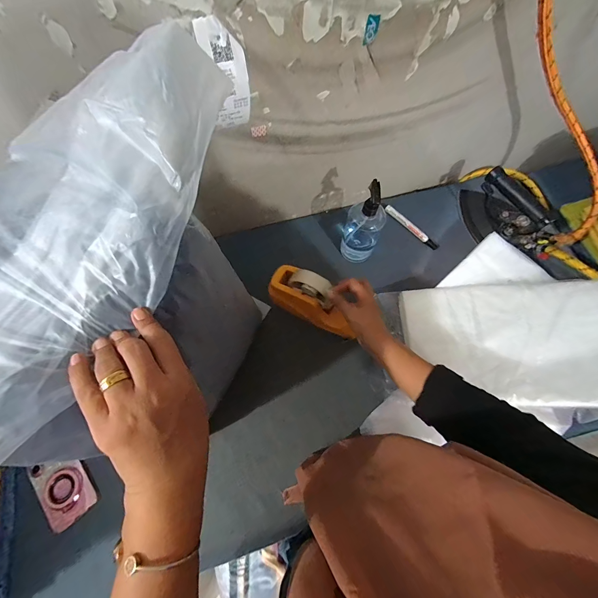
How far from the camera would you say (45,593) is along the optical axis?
45.8 centimetres

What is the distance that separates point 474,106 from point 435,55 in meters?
0.17

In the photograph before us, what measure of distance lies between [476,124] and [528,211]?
0.685 feet

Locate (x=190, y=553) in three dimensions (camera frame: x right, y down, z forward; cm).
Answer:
(-8.0, 18.9, 21.5)

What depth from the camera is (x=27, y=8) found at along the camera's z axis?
0.30m

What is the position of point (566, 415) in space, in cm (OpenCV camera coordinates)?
(47.2, 20.6, 50.1)

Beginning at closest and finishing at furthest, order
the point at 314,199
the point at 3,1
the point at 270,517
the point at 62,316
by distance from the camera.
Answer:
the point at 62,316, the point at 3,1, the point at 270,517, the point at 314,199

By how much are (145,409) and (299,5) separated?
45.6 centimetres

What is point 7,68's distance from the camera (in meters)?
0.33

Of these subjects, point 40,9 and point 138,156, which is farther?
point 40,9

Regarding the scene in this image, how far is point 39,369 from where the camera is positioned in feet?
0.71

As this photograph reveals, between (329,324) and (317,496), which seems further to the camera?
(329,324)

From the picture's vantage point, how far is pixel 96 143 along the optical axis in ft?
0.87

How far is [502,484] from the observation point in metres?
0.21

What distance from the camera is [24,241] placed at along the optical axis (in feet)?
0.90

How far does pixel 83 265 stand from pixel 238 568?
96.0cm

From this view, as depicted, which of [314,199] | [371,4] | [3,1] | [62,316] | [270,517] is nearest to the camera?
[62,316]

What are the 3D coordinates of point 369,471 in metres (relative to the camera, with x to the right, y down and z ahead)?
(0.081, 0.197, 0.329)

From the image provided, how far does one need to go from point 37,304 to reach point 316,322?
1.354 ft

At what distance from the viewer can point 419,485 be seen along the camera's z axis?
260 mm

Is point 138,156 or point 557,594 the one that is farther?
point 138,156

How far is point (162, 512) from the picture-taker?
204 mm

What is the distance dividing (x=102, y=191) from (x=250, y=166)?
326mm
